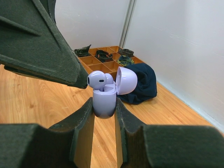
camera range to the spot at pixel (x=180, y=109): 58 centimetres
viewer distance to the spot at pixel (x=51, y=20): 9 centimetres
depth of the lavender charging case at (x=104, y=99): 11 centimetres
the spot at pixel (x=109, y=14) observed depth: 80 centimetres
